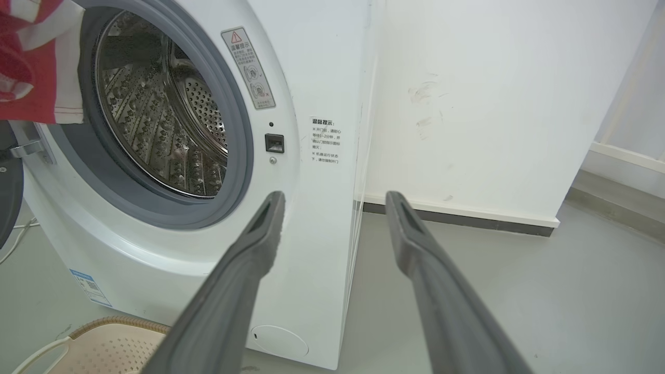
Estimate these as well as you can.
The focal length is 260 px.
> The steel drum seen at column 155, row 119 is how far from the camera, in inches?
26.0 in, roughly.
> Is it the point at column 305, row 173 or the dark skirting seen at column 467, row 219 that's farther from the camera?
The dark skirting seen at column 467, row 219.
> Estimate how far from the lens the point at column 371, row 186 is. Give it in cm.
95.8 cm.
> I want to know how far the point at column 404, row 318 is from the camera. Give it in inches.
Around 24.4 in.
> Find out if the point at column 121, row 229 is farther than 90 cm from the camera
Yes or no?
No.
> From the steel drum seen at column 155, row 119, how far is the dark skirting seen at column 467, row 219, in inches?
Approximately 40.8 in.
